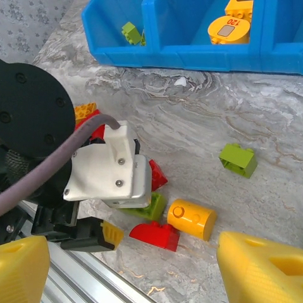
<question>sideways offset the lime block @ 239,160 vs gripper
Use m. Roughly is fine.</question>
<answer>0.12 to the right</answer>
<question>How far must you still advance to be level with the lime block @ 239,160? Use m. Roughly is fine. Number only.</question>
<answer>0.16</answer>
